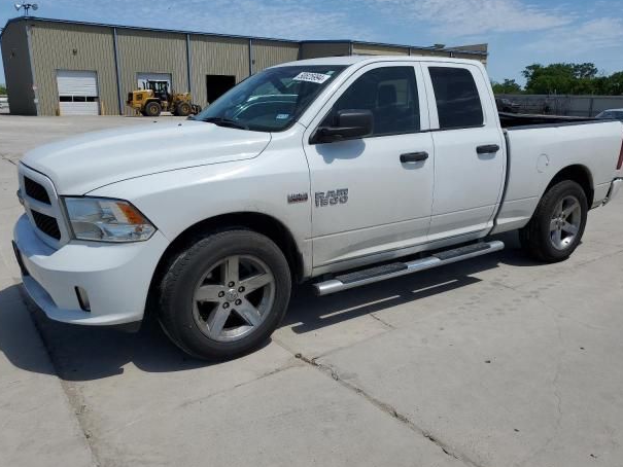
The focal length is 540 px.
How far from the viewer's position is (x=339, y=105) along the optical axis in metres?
3.79

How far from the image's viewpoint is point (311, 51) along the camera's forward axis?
46.4 m

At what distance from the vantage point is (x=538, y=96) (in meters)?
46.9

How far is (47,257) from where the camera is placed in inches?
122

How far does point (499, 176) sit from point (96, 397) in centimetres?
359

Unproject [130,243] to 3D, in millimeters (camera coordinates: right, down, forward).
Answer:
(-1013, 55, 3003)

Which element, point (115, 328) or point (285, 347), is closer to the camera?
point (115, 328)

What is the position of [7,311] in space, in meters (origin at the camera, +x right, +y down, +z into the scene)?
(-2.41, 0.62, 4.26)

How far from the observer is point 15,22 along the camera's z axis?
120ft

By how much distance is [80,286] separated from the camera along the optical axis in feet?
9.71

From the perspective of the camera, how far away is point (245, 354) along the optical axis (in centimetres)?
358

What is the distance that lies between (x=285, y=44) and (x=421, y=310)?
44.9 m

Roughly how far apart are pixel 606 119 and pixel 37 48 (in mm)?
38482

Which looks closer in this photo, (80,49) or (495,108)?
(495,108)

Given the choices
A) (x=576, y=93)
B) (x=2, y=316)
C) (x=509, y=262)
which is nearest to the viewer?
(x=2, y=316)

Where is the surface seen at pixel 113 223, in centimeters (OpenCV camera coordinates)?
(-110, -5, 298)

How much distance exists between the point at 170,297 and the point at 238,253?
0.49 meters

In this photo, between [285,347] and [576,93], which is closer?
[285,347]

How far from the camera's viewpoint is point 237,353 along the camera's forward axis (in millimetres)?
3512

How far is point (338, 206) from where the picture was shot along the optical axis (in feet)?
12.2

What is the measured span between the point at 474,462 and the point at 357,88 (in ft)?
8.47

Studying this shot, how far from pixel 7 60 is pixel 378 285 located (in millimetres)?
47814

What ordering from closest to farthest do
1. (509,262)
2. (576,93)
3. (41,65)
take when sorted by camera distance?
(509,262) → (41,65) → (576,93)
